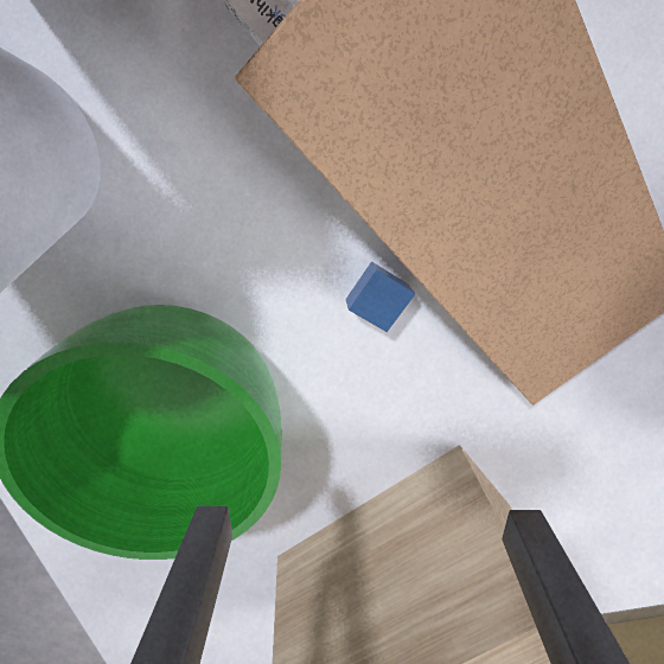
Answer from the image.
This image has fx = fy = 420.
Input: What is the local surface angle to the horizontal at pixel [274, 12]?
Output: Roughly 0°
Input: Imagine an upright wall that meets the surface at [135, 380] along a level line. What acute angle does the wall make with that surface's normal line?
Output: Roughly 0°
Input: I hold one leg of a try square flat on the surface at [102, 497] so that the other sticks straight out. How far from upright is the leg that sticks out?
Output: Roughly 86°
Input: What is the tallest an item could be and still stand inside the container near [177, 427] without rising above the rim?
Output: Roughly 43 mm
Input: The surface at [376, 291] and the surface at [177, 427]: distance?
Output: Roughly 122 mm
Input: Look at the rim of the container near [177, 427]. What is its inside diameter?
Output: Roughly 101 mm
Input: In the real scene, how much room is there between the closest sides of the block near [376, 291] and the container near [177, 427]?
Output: Roughly 46 mm
